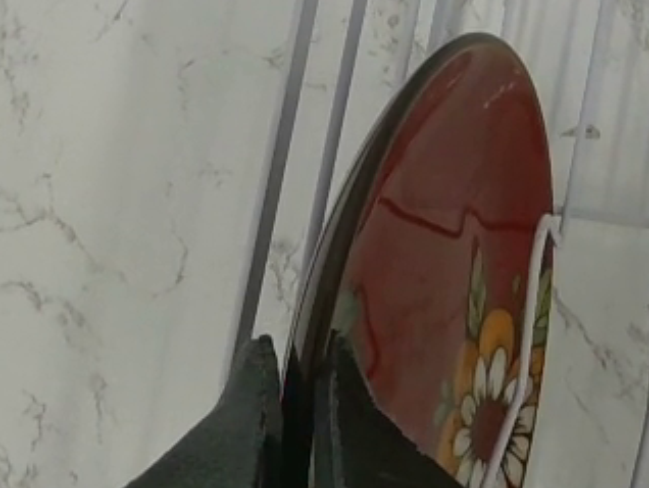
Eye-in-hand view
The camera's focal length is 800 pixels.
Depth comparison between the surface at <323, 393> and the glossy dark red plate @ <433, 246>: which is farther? glossy dark red plate @ <433, 246>
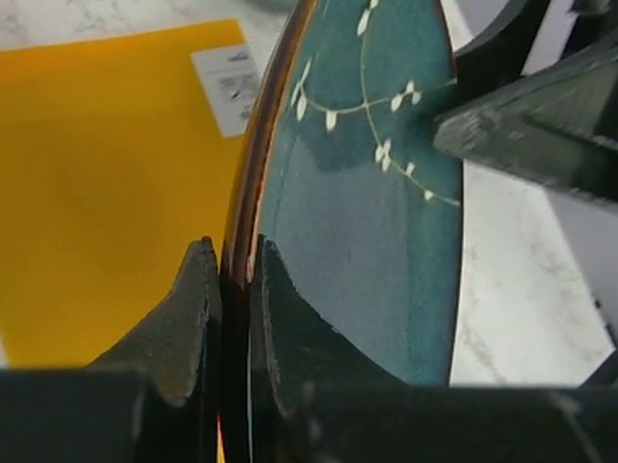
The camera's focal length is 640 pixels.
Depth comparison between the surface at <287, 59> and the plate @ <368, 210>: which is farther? plate @ <368, 210>
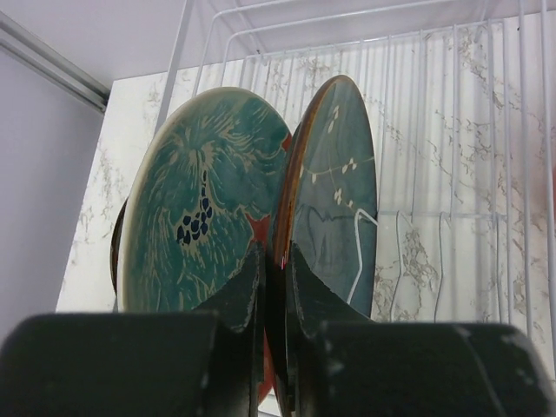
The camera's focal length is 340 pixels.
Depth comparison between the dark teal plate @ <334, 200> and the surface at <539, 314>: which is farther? surface at <539, 314>
